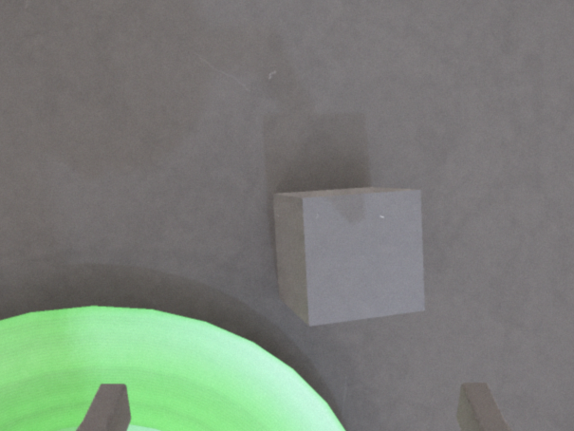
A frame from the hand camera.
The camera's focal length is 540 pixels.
Input: How far is pixel (527, 380) from where the picture was taken? [centimeters]
Output: 27.6 cm
Input: What depth would a depth sensor at the camera report for the cube at (349, 252)? [centimeters]
Output: 19.6 cm
Input: Can you estimate how far the cube at (349, 252) is from pixel (413, 121)? [centimeters]
Output: 8.6 cm
Input: Estimate depth: pixel (229, 223). [centimeters]
Output: 23.1 cm
Input: How far is pixel (527, 380) away from pixel (504, 0)? [centimeters]
Output: 19.1 cm
